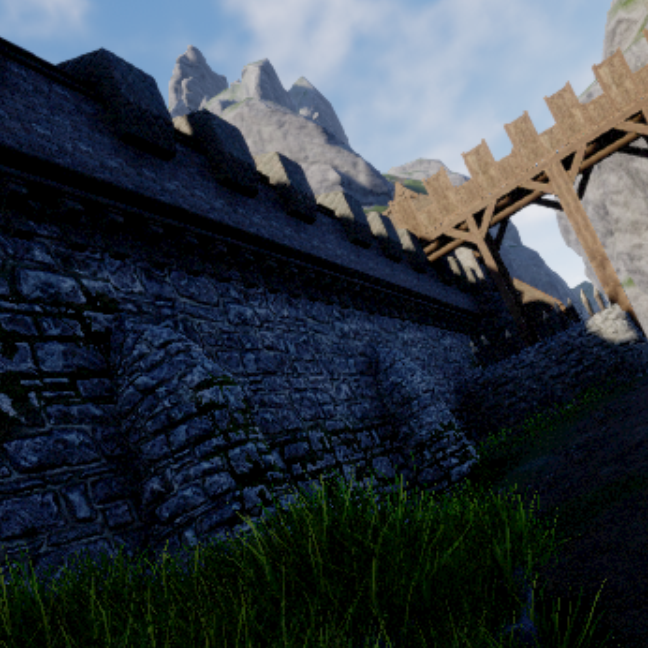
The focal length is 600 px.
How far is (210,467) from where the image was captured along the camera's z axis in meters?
9.39

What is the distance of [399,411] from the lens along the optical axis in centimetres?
1852

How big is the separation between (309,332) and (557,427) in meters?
8.48

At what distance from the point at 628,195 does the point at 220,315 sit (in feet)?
191

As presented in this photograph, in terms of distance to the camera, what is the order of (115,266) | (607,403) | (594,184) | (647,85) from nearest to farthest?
(115,266)
(607,403)
(647,85)
(594,184)

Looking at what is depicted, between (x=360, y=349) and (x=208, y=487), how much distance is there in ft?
35.1

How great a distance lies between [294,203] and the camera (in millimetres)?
18543

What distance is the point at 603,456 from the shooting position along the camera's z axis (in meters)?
11.4

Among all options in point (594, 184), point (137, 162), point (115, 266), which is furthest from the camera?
point (594, 184)

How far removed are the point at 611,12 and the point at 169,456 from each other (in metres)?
67.9

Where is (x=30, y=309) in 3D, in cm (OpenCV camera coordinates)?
(-437, -10, 986)

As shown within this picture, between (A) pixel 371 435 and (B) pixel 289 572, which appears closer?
(B) pixel 289 572

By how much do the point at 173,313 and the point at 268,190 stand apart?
6900mm

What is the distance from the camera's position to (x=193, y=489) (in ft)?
30.1

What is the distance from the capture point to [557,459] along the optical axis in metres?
13.4

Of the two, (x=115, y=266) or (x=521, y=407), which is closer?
(x=115, y=266)

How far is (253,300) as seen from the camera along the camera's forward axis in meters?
15.5

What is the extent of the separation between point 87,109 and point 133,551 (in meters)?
8.61

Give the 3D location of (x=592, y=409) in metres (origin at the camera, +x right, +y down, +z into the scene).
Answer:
(8.73, 2.76, 18.40)

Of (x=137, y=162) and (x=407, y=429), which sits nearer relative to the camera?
(x=137, y=162)

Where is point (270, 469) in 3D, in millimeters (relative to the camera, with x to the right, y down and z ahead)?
(-880, 2478, 9979)

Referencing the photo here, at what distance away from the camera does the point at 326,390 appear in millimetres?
16117

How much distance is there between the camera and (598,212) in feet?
254
